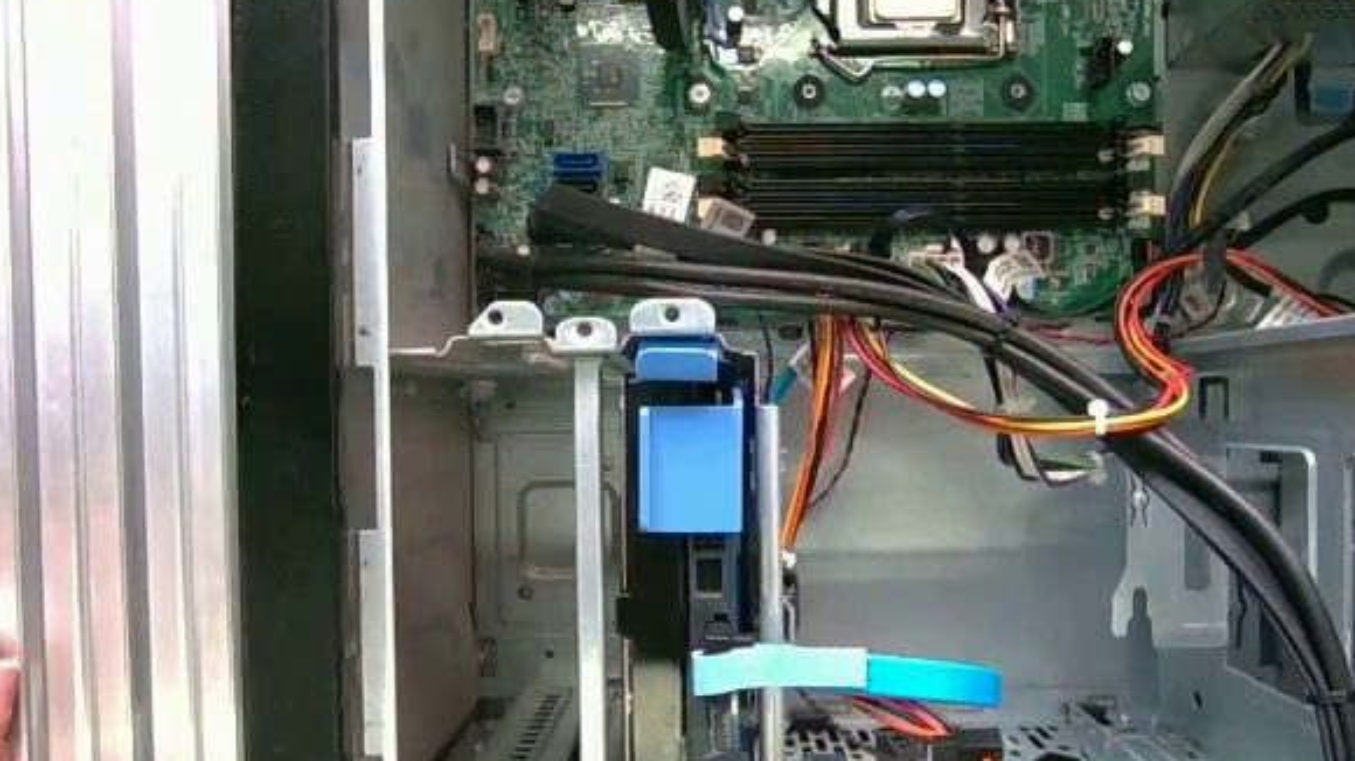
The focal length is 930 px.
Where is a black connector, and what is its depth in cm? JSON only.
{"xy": [959, 755], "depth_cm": 20.3}
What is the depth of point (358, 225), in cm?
17.9
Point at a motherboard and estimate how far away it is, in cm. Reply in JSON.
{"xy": [891, 54], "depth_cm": 32.8}
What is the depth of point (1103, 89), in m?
0.331
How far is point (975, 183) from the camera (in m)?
0.323
